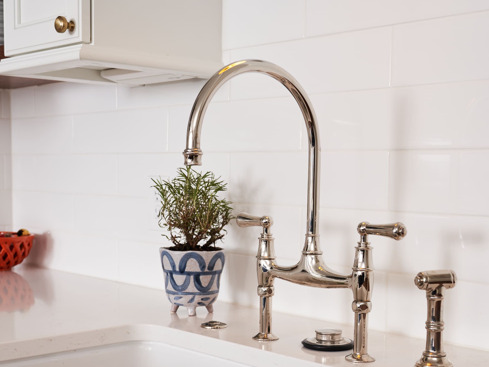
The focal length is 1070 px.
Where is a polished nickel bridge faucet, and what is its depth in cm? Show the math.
Location: (311, 247)
Edges: (226, 67), (365, 360)
Apparent span = √((365 − 226)² + (360 − 67)²) = 324 px
True span ≈ 47.3 cm
Depth = focal length × true span / apparent span = 1070 × 47.3 / 324 = 156.2 cm
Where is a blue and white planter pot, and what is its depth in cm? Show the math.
Location: (191, 278)
Edges: (185, 251), (194, 315)
Apparent span = √((194 − 185)² + (315 − 251)²) = 65 px
True span ≈ 10.6 cm
Depth = focal length × true span / apparent span = 1070 × 10.6 / 65 = 174.5 cm
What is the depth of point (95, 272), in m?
2.268
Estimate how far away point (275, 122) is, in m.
1.817
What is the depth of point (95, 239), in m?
2.259
